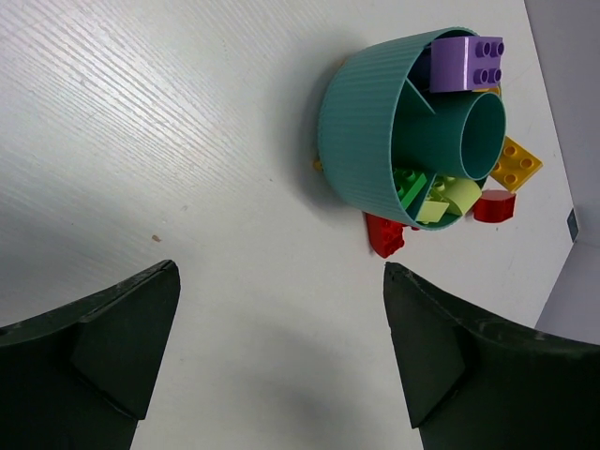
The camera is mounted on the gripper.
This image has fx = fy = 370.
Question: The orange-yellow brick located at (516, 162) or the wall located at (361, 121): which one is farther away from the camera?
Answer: the orange-yellow brick

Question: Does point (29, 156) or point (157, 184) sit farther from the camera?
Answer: point (157, 184)

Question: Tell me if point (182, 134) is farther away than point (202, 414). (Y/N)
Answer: N

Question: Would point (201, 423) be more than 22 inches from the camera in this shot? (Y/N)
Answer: N

